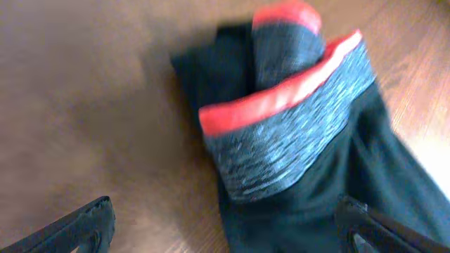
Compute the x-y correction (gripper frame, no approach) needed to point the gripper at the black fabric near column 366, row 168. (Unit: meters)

0.116m to the right; 0.040m down

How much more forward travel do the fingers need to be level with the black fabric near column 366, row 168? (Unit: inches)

3.2in

